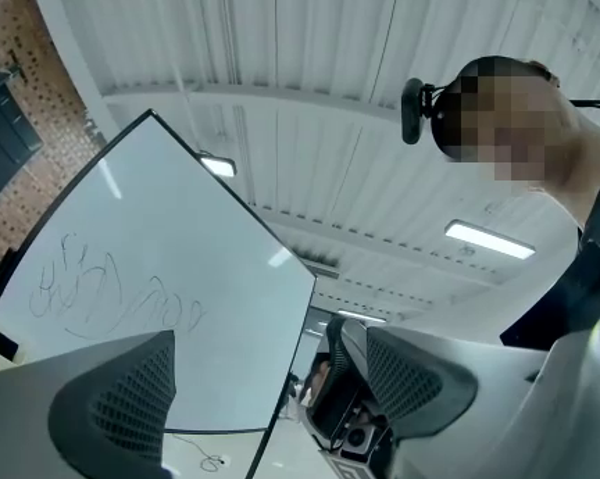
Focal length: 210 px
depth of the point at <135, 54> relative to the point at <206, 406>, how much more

0.6 meters

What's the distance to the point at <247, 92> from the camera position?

1.4 meters

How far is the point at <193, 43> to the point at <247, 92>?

0.7 meters

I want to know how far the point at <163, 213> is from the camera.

0.6 meters

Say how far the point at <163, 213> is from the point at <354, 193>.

2.1 meters

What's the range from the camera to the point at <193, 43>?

1.2 meters

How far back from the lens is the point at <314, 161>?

2.1 meters

